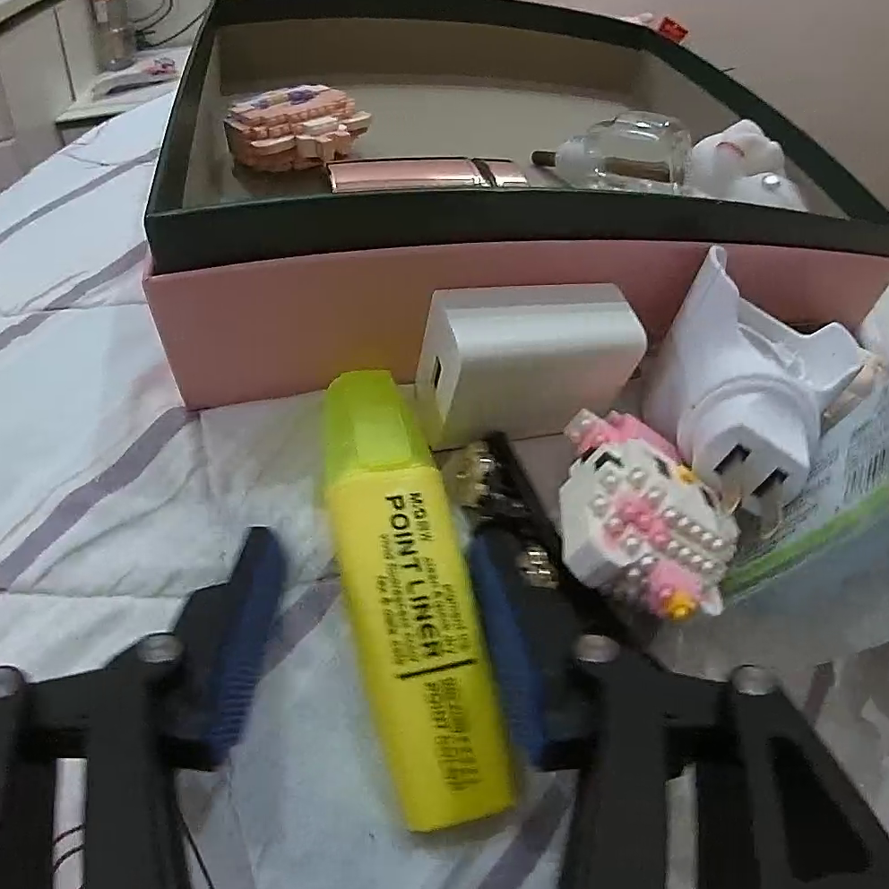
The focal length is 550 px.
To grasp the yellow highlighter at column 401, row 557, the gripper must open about 1 inch.
